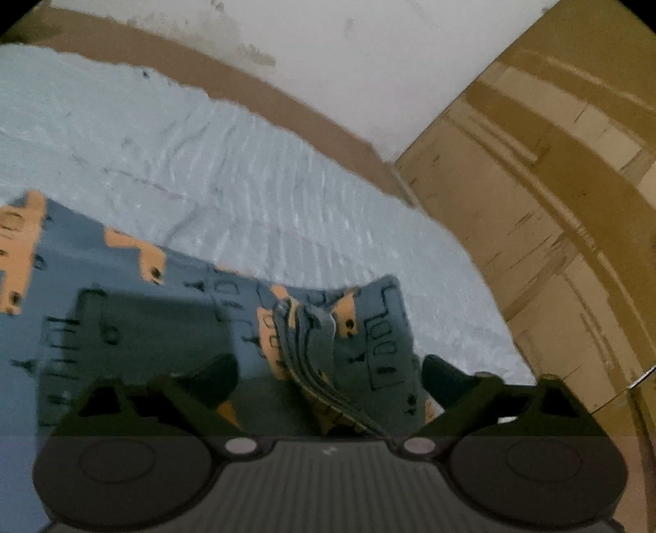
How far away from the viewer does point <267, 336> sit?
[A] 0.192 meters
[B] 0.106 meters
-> A
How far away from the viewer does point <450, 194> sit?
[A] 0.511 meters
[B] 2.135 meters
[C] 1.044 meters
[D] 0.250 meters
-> C
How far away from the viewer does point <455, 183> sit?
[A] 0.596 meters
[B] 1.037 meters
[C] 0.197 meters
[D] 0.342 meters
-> B
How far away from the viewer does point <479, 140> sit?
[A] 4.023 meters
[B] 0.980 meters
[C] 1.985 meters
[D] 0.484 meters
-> B
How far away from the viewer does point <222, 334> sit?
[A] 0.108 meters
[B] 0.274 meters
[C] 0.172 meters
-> C
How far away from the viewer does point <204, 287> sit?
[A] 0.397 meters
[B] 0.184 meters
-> B
